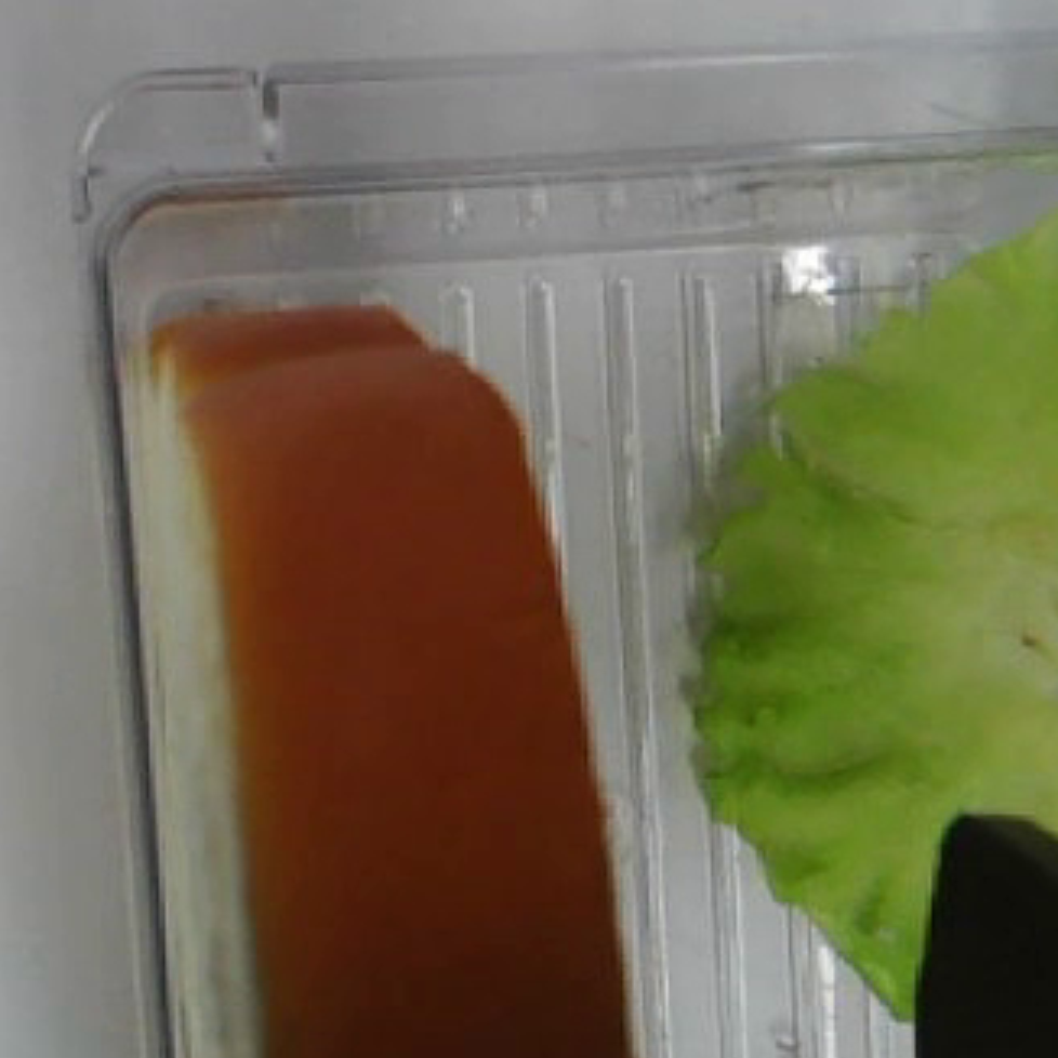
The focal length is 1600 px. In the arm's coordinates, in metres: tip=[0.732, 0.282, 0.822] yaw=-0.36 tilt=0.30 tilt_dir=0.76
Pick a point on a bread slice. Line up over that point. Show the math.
Bread slice: pixel (391, 929)
Where the gripper would land: (301, 939)
Error right in the picture ≈ -0.002 m
Error up in the picture ≈ 0.015 m
Picture right, in the arm's axes = (cos(yaw), sin(yaw)) = (cos(-0.36), sin(-0.36)) = (0.936, -0.352)
Picture up, in the arm's axes = (-sin(yaw), cos(yaw)) = (0.352, 0.936)
Move = error right × picture right + error up × picture up = -0.002 × (0.936, -0.352) + 0.015 × (0.352, 0.936) = (0.003, 0.015) m
Target = tip + move = (0.732, 0.282) + (0.003, 0.015) = (0.735, 0.297) m
Distance to move = √(0.003² + 0.015²) = 0.015 m
Lined up before moving (within 0.02 m)? 0.015 < 0.02, so yes
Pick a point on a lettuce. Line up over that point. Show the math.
Lettuce: pixel (1027, 559)
Where the gripper would land: (301, 939)
Error right in the picture ≈ 0.104 m
Error up in the picture ≈ 0.020 m
Picture right, in the arm's axes = (cos(yaw), sin(yaw)) = (cos(-0.36), sin(-0.36)) = (0.936, -0.352)
Picture up, in the arm's axes = (-sin(yaw), cos(yaw)) = (0.352, 0.936)
Move = error right × picture right + error up × picture up = 0.104 × (0.936, -0.352) + 0.020 × (0.352, 0.936) = (0.104, -0.018) m
Target = tip + move = (0.732, 0.282) + (0.104, -0.018) = (0.836, 0.264) m
Distance to move = √(0.104² + (-0.018)²) = 0.106 m
Lined up before moving (within 0.02 m)? 0.106 ≥ 0.02, so no
